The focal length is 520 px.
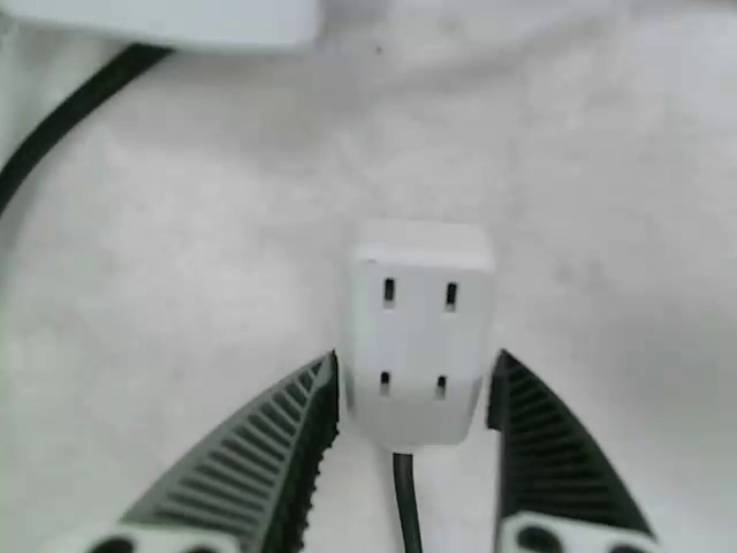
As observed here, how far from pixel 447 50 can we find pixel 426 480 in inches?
4.33

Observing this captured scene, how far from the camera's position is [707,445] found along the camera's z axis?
13.9 centimetres

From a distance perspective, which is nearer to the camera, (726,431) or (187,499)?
(187,499)

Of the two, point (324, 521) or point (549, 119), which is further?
point (324, 521)

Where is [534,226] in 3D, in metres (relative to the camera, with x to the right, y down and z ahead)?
(0.038, -0.012, 0.120)

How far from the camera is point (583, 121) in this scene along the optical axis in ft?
0.37

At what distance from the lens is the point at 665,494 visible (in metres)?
0.14

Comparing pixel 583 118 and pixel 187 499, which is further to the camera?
pixel 583 118

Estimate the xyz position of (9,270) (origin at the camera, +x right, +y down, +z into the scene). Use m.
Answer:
(-0.088, -0.002, 0.127)

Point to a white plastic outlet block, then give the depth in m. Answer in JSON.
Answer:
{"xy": [417, 304], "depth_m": 0.100}

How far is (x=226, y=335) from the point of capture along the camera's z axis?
131 millimetres

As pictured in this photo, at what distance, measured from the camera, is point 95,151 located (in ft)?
0.38

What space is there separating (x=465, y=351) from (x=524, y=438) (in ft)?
0.06

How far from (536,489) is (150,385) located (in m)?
0.10

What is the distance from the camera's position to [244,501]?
0.272 feet

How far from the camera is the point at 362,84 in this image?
110mm

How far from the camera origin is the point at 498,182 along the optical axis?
11.6 centimetres
